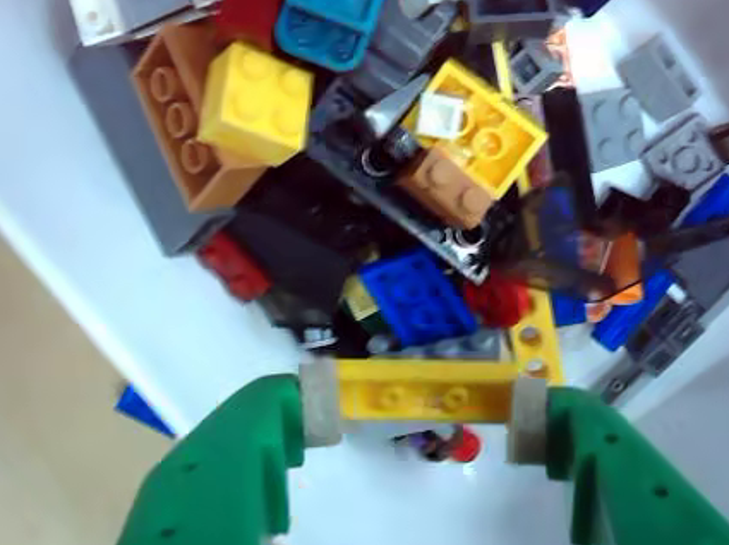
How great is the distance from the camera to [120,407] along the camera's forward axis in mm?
202

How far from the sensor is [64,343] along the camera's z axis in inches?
7.81

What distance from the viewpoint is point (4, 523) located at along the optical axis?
0.224 m

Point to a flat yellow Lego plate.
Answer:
(409, 386)

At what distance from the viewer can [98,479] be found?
21.1cm
